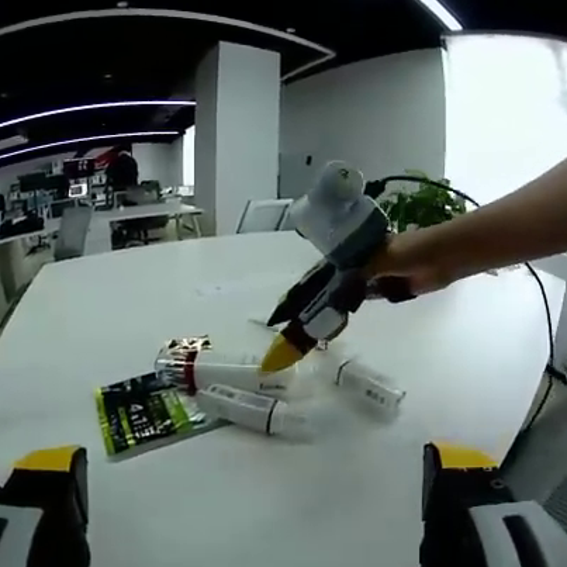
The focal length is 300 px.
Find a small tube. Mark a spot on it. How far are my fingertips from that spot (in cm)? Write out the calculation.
Where the fingertips would meet: at (251, 428), depth: about 12.4 cm
Small tube: at (248, 410), depth: about 28.2 cm
Forward = object depth - fingertip depth = 28.2 - 12.4 = 15.8 cm
Right of the fingertips: about -0.6 cm
Down from the fingertips: about 4.4 cm
Total distance = sqrt(forward^2 + right^2 + down^2) = sqrt(15.8^2 + (-0.6)^2 + 4.4^2) = 16.4 cm
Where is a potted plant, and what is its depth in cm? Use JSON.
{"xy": [421, 203], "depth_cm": 91.8}
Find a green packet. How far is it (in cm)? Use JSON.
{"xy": [145, 414], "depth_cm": 29.9}
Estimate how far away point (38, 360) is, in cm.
37.7
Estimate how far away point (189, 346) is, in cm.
40.1
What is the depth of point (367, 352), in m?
0.427
